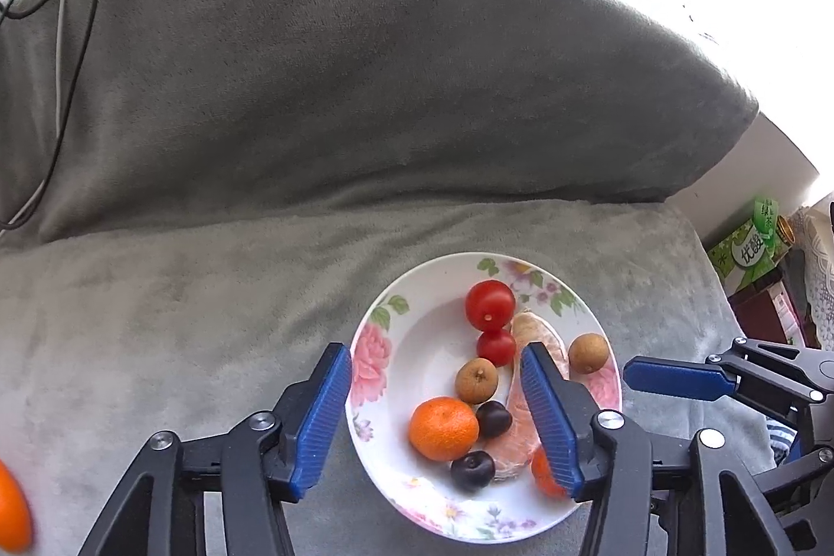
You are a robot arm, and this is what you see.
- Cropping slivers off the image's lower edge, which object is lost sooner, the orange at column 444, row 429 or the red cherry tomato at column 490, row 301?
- The orange
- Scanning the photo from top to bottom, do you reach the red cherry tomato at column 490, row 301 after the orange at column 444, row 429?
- No
